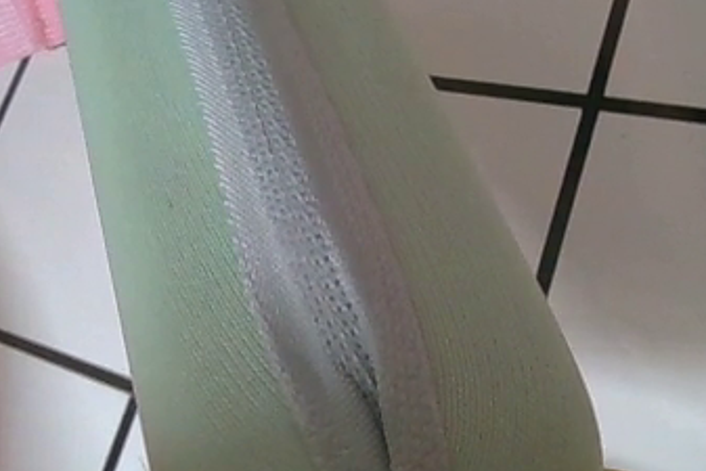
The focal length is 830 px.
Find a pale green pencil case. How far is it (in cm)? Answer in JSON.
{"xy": [376, 444], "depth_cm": 6.8}
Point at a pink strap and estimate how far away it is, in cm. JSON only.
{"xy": [7, 24], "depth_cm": 28.6}
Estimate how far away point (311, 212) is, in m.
0.073
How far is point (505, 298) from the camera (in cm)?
7.7
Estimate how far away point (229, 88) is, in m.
0.080
